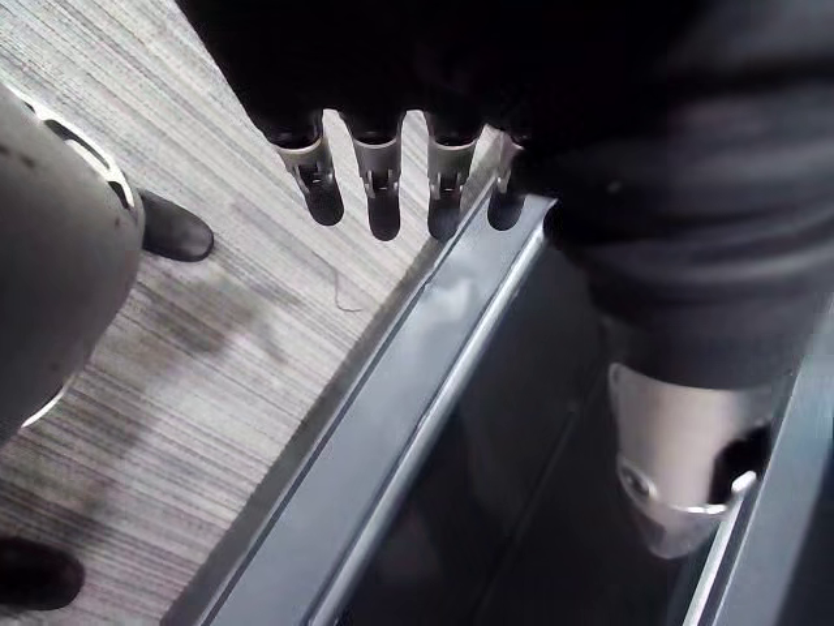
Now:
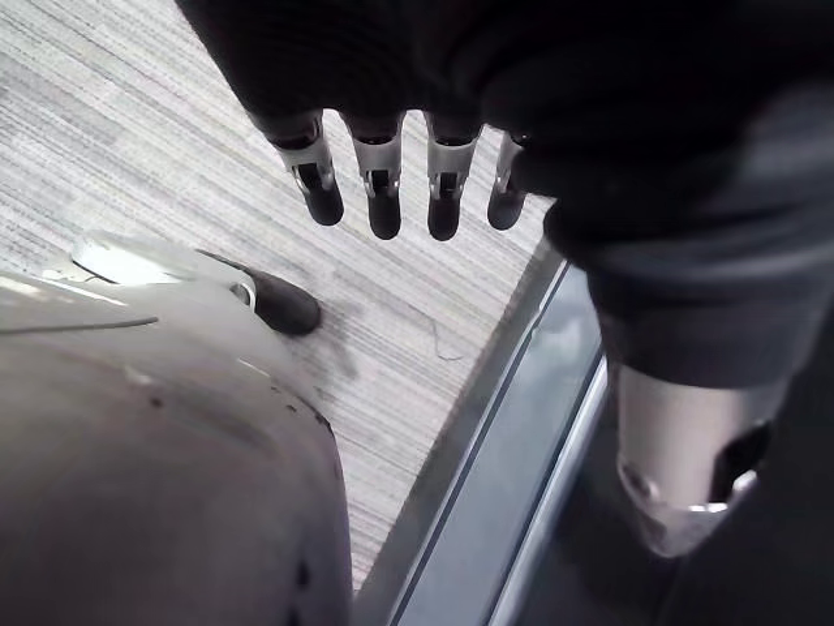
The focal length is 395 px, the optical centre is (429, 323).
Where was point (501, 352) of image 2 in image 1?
[396, 306]
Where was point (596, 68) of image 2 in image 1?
on the gripper
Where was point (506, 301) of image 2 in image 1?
[409, 263]
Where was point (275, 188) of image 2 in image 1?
[174, 104]
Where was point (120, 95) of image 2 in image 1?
out of view
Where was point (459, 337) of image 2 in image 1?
[360, 290]
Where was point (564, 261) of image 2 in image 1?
[463, 226]
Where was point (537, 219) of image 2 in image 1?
hidden
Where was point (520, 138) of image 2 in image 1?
on the gripper
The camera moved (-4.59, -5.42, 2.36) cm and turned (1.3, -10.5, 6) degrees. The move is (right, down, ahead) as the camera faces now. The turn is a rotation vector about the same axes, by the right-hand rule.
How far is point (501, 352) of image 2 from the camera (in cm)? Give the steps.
Same point in image 1: (396, 306)
Lens distortion: small
Without the rotation = (396, 306) rotated by (-1.3, 10.5, -6) degrees = (467, 315)
Parallax in y = 315 - 352 = -37 px
Pixels from centre = 315 - 323 = -8 px
Depth = (focal length × move down - pixels from centre × move ahead) / parallax = (395 × (-5.42) - (-8) × 2.36) / (-37) = (-2140.9 - (-18.88)) / (-37) = -2122.02 / (-37) = 57.4 cm
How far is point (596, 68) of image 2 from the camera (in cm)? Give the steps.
Same point in image 1: it moves with the camera, so can't triangulate
Depth by eye ≈ 5.0 cm
